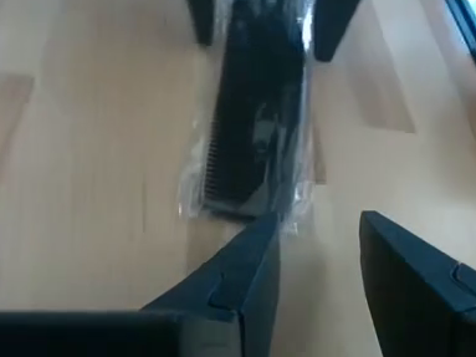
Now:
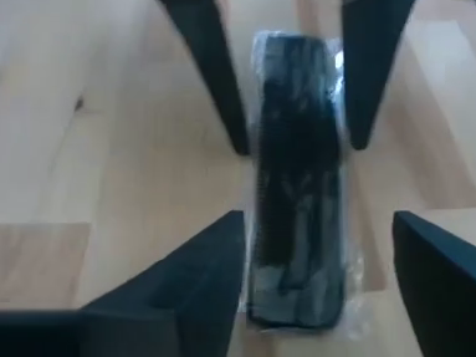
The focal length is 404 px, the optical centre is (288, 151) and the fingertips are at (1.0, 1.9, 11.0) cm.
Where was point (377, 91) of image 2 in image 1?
[345, 19]
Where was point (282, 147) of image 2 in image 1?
[247, 55]
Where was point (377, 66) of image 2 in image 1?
out of view
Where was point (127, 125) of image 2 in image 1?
out of view
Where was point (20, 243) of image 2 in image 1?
out of view
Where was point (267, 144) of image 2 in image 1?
[232, 50]
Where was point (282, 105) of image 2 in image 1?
[250, 17]
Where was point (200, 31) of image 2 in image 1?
out of view
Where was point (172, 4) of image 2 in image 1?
out of view
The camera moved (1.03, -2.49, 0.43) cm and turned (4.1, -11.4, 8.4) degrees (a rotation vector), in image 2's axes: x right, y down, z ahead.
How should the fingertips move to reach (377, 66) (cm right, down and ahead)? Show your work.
Same point in image 1: out of view, so can't triangulate
Estimated depth ≈ 13.0 cm
Right of the camera = (x - centre x) * depth / focal length = (377 - 288) * 13.0 / 404 = 2.9 cm
Down from the camera = (y - centre y) * depth / focal length = (66 - 151) * 13.0 / 404 = -2.7 cm
Offset = (right, down, depth) - fingertips = (2.9, -2.7, 13.0) - (1.0, 1.9, 11.0) = (1.9, -4.6, 2.0) cm
If I closed now, would that point be between the fingertips? no
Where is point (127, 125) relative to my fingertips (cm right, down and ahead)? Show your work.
Same point in image 1: out of view, so can't triangulate
Estimated depth ≈ 14.5 cm
Right of the camera = (x - centre x) * depth / focal length = (127 - 288) * 14.5 / 404 = -5.8 cm
Down from the camera = (y - centre y) * depth / focal length = (125 - 151) * 14.5 / 404 = -0.9 cm
Offset = (right, down, depth) - fingertips = (-5.8, -0.9, 14.5) - (1.0, 1.9, 11.0) = (-6.8, -2.8, 3.5) cm
If I closed now, would that point be between the fingertips? no
